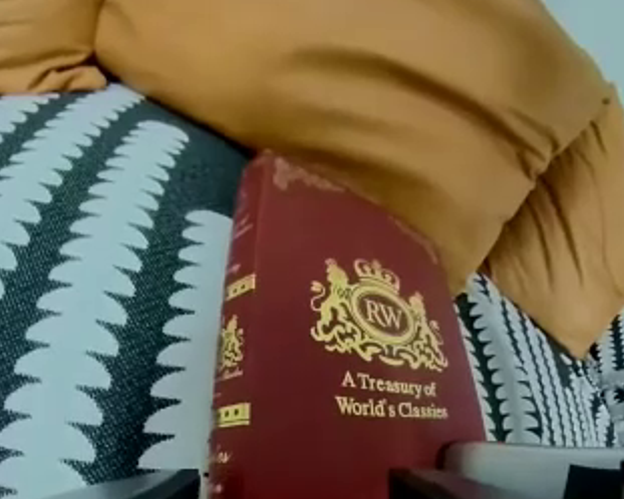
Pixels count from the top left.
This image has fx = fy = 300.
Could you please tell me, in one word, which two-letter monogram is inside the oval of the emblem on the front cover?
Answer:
RW
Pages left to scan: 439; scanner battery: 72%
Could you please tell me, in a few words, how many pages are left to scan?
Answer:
439 pages
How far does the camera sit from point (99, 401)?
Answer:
About 10.3 cm
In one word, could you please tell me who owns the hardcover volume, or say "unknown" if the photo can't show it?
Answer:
Unknown
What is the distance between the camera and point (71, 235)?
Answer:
About 14.4 cm
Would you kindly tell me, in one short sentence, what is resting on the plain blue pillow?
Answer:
The pillow is actually orange-tan, not blue.
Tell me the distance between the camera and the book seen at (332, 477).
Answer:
About 9.4 cm
